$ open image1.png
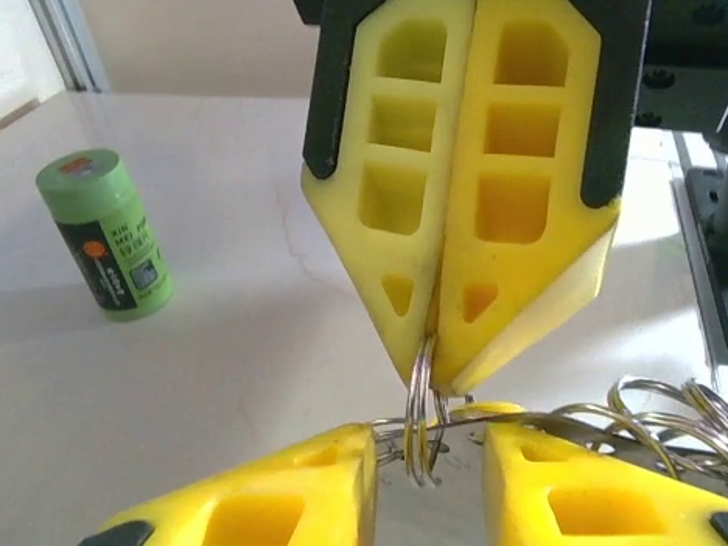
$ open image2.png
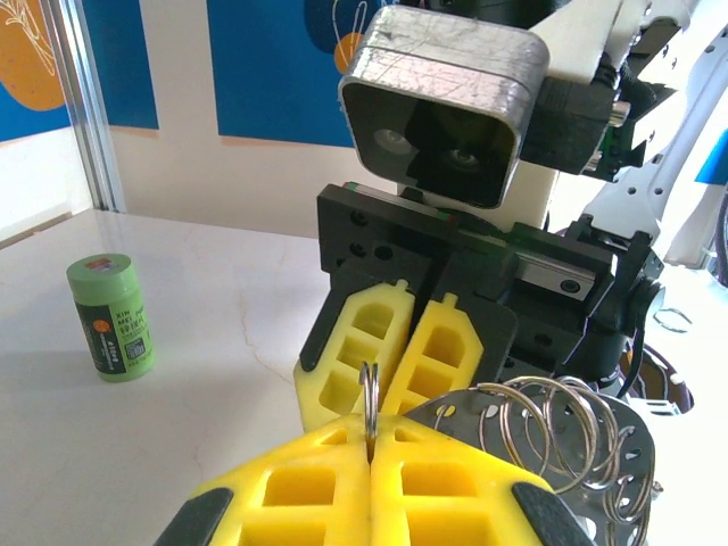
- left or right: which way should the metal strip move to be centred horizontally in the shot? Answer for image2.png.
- right
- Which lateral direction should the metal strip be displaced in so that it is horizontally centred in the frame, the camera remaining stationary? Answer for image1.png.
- right
